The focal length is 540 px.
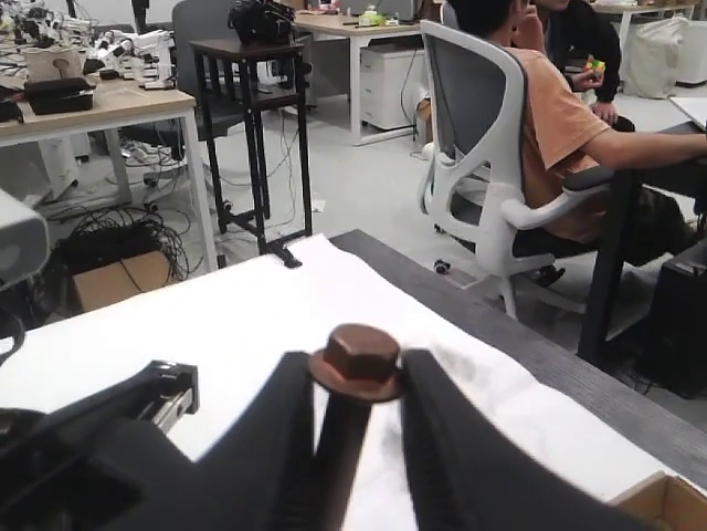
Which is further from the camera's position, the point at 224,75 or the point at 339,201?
the point at 339,201

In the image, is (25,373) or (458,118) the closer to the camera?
(25,373)

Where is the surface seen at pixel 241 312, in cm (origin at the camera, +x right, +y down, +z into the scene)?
(-14.1, 8.9, 68.1)

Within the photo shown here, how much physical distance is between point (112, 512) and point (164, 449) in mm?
19

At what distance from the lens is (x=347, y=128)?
13.389 feet

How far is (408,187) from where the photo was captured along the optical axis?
118.06 inches

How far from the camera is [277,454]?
7.8cm

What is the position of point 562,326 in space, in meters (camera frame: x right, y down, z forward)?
(0.695, 0.283, 1.809)

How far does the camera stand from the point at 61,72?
179.1 cm

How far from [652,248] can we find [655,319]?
1.105 feet

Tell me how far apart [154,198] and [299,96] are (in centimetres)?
107.7

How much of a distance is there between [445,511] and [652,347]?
174.4 cm

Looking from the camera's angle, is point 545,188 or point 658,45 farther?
point 658,45

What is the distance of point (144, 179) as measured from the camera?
9.862 feet

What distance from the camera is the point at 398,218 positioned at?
2645 mm

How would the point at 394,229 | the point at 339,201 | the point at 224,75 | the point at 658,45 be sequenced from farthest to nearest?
the point at 658,45 → the point at 339,201 → the point at 394,229 → the point at 224,75

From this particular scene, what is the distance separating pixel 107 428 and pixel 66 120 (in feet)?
5.536

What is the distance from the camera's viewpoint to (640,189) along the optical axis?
4.235ft

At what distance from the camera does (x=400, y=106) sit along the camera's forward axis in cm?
386.9

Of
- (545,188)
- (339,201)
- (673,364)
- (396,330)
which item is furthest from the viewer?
(339,201)

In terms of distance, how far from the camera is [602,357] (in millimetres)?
1525

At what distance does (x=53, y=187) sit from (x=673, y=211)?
2.752 meters

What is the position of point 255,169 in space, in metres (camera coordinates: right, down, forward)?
(-0.399, -0.292, 2.209)
